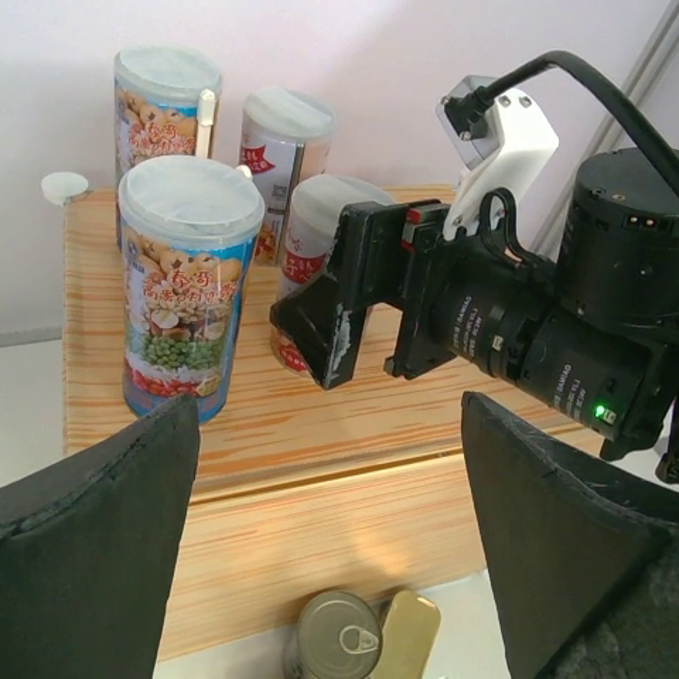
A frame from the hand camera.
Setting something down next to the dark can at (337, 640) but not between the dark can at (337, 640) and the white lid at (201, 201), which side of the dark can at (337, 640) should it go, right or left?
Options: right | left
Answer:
right
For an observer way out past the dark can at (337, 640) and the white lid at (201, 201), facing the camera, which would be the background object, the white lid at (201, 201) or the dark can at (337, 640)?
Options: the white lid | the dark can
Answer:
the white lid
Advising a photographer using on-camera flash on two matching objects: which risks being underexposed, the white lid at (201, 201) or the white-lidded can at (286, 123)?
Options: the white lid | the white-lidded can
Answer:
the white-lidded can
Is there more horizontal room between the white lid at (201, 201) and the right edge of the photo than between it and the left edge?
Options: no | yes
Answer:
yes
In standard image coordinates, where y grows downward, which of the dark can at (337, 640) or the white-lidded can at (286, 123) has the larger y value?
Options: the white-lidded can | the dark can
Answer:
the dark can
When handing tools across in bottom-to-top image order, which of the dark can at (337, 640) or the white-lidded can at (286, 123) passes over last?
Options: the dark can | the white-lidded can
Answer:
the white-lidded can
